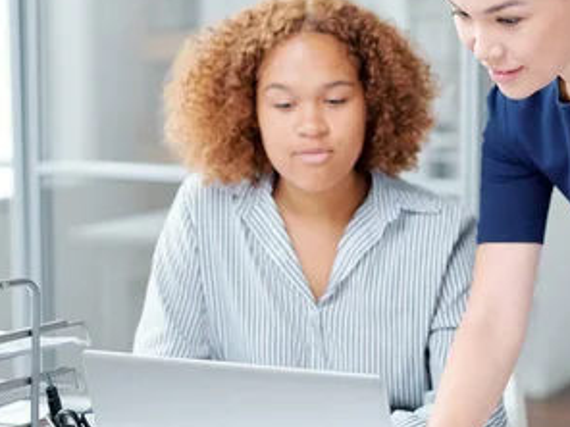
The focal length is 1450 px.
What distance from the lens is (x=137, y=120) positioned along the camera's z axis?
2708mm

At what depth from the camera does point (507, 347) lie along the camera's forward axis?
5.44 ft

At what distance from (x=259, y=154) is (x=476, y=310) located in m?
0.48

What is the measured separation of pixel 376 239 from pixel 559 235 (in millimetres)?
3909

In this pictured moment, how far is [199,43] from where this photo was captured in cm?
214

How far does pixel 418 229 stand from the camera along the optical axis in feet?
6.40

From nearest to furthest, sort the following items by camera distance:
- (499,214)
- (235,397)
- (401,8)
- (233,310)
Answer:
(235,397)
(499,214)
(233,310)
(401,8)

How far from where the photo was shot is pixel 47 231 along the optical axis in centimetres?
277

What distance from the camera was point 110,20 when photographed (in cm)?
273

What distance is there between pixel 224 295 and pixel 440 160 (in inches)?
23.4

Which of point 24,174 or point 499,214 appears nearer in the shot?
point 499,214

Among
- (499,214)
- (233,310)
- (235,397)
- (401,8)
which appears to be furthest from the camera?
(401,8)

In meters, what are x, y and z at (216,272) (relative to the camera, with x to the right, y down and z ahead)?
(-0.09, 0.08, 1.97)

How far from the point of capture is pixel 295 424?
133 cm

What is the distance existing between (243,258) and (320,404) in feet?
2.16

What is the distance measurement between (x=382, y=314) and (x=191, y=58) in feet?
1.61

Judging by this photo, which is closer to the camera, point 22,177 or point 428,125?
point 428,125

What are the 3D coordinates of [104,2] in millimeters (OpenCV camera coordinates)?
(-334, -392, 2731)

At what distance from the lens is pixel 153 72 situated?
2692mm

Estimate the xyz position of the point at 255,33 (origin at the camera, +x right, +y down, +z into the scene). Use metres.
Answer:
(-0.04, -0.25, 2.00)

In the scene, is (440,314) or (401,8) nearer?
(440,314)

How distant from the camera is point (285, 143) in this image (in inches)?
75.4

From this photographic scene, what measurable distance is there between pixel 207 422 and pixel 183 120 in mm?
769
